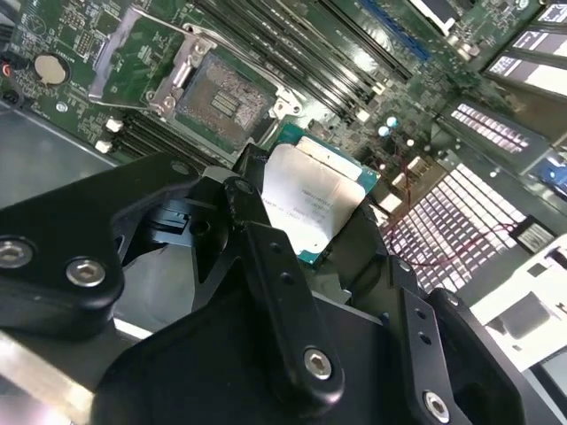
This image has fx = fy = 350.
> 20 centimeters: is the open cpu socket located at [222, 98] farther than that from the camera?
Yes.
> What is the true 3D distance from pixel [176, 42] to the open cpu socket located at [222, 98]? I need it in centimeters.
My estimate is 5.0 centimeters.
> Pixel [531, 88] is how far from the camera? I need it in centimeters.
I'd say 21.4 centimeters.
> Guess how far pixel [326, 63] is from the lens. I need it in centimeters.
Close to 25.8 centimeters.
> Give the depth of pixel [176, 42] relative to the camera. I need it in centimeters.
I'd estimate 24.7 centimeters.
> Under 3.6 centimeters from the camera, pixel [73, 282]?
No.
